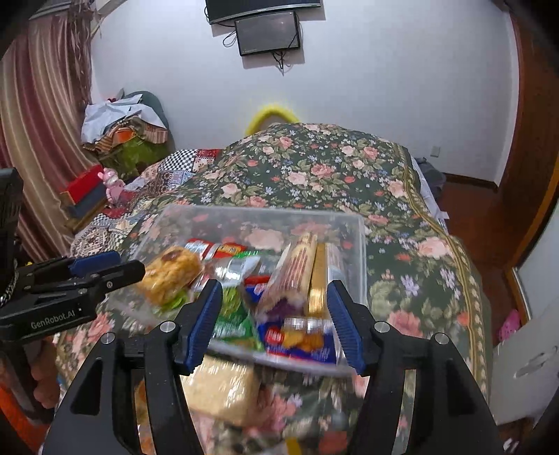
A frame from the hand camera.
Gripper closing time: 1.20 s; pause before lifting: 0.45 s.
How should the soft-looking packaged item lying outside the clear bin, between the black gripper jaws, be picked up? It should be grasped gently with light, even pressure so that its contents are not crushed.
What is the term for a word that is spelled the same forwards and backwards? A palindrome.
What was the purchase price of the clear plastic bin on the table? The price of the bin cannot be determined from the photo.
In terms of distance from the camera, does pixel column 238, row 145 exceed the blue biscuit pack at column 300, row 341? yes
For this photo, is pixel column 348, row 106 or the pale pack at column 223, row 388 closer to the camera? the pale pack at column 223, row 388
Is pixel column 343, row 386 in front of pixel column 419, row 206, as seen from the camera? yes
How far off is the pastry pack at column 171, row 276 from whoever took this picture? ~20.6 centimetres
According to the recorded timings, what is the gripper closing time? The gripper closing time is 1.20 s.
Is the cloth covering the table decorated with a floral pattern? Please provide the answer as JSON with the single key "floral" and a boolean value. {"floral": true}
